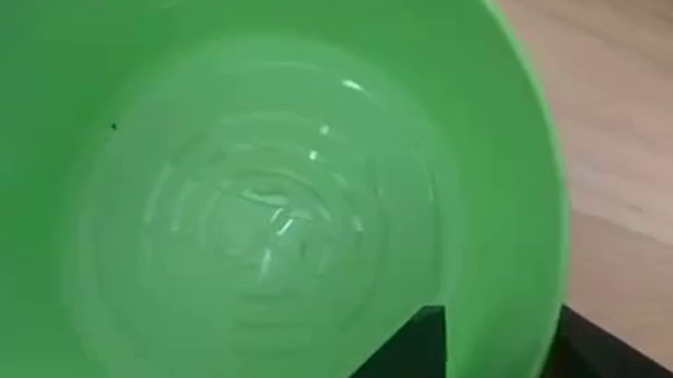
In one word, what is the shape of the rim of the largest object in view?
Round
What depth would a depth sensor at the camera report for pixel (211, 375)?
139 millimetres.
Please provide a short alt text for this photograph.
A green bowl on a wooden surface is viewed from above, with dark gripper parts at the lower edge.
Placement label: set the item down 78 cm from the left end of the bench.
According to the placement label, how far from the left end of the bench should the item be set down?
78 cm
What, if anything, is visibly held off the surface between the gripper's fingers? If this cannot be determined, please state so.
It cannot be determined.
Let me know the depth of the plain green bowl at (207, 185).
143 millimetres.
